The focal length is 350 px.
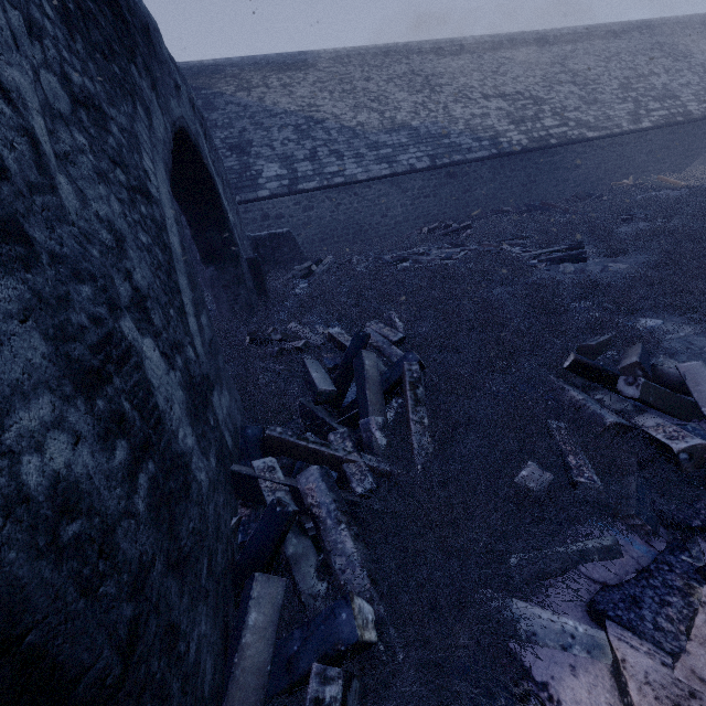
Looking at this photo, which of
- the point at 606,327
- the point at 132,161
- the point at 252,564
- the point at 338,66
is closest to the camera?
the point at 252,564

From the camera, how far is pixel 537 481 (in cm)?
256

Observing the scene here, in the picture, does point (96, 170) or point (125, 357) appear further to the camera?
point (96, 170)

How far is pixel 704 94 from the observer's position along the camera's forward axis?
1930 cm

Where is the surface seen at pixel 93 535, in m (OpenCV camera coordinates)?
(-0.78, 0.55, 1.06)

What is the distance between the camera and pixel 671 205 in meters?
10.6

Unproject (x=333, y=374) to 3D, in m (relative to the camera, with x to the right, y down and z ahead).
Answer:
(-0.26, 0.29, 4.75)

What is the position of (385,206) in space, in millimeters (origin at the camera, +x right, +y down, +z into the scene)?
(1408, -6324, 15273)

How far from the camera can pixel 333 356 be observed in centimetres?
511

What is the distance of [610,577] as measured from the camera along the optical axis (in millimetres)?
2139

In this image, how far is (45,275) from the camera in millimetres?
1202

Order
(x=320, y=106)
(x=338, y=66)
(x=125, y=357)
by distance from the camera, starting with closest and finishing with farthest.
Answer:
(x=125, y=357) → (x=320, y=106) → (x=338, y=66)

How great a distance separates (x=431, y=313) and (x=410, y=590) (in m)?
4.73

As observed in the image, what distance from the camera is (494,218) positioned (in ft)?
48.3

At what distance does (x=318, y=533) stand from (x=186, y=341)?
1.68 m

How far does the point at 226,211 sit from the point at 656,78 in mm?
26146

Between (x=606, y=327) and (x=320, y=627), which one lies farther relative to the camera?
(x=606, y=327)

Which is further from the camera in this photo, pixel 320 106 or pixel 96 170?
pixel 320 106

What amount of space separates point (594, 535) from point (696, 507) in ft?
2.37

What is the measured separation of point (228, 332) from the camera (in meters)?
7.12

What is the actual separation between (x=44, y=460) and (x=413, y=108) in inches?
781

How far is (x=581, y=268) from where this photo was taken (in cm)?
798

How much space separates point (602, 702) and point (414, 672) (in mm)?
872
